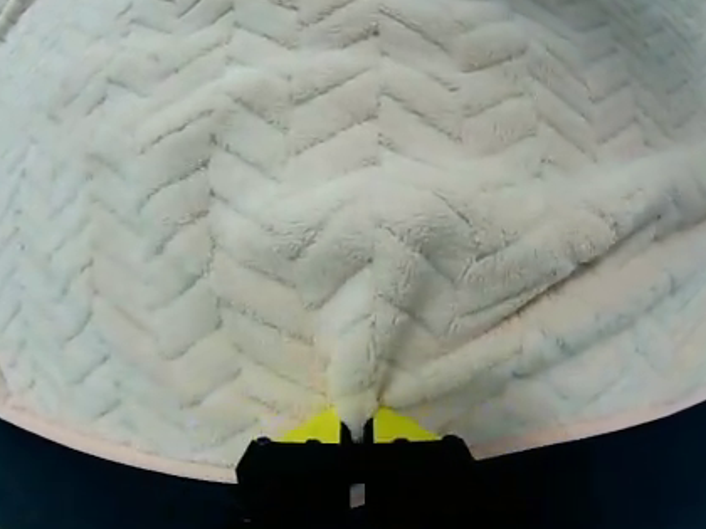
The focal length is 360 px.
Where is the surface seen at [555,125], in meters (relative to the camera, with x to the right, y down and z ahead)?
(0.069, -0.047, 0.100)

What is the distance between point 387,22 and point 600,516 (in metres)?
0.209

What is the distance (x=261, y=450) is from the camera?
7.9cm

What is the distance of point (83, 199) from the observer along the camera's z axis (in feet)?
0.327

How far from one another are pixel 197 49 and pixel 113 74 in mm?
37

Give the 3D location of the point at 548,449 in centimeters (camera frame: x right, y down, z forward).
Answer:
(6.7, 6.3, 9.7)

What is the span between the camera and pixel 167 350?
10.1 centimetres

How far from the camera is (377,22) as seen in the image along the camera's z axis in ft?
0.325

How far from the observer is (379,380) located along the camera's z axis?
0.096 m

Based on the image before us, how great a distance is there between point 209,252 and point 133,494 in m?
0.102

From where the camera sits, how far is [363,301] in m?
0.097

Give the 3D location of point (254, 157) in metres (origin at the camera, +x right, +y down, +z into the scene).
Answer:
(-0.029, -0.032, 0.101)

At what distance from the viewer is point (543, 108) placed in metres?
0.100

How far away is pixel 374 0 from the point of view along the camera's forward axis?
0.322ft

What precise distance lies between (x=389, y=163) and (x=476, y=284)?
4.3 centimetres

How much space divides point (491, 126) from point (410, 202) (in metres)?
0.038

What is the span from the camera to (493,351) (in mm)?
99

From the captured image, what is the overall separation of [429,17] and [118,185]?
0.394 ft
